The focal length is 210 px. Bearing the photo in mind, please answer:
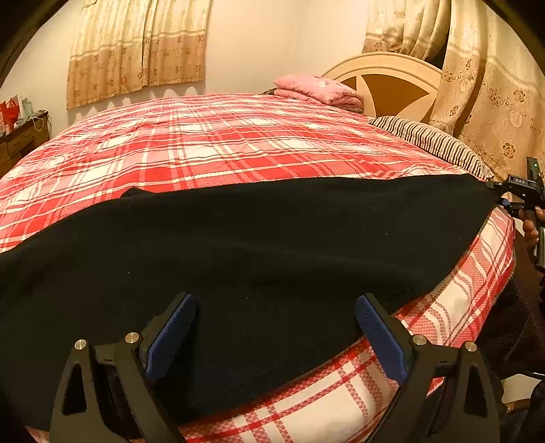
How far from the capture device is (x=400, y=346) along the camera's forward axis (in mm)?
61

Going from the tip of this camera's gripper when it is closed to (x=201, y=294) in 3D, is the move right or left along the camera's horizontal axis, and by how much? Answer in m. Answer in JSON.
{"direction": "left", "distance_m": 0.041}

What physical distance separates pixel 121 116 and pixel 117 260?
0.77 meters

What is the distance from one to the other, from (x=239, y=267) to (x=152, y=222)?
0.07 meters

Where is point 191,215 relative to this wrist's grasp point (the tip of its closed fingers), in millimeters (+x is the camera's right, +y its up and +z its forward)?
(-59, 49, 10)

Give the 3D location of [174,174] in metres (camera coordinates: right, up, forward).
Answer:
(-0.112, 0.068, 0.209)

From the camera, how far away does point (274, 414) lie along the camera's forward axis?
0.08 metres

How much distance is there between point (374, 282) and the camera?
0.13m

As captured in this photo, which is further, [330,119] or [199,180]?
[330,119]

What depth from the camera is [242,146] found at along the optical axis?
0.30 meters

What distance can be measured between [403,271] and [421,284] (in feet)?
0.07

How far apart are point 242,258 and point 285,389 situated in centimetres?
8.1

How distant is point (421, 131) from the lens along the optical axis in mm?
654

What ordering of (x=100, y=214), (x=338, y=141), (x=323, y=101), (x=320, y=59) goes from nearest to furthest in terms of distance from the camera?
(x=100, y=214) < (x=338, y=141) < (x=323, y=101) < (x=320, y=59)

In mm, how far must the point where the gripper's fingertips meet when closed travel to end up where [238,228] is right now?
49

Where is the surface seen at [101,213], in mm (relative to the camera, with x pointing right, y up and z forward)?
(-132, 17, 119)

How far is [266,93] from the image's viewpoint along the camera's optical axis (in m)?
1.66

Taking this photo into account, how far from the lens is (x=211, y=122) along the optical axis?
1.341 feet

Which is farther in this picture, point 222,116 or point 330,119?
point 330,119

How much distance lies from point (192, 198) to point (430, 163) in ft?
1.83

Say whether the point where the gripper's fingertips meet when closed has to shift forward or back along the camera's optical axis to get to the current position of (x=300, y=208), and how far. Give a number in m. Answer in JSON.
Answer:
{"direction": "forward", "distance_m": 0.034}

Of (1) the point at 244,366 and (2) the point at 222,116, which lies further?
(2) the point at 222,116

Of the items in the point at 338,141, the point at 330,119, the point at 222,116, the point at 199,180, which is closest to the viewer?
the point at 199,180

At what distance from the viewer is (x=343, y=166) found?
10.87 inches

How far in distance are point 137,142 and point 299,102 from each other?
995 mm

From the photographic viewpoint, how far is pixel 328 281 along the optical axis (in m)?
0.12

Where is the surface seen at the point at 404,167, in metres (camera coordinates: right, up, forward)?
(0.247, 0.129, 0.332)
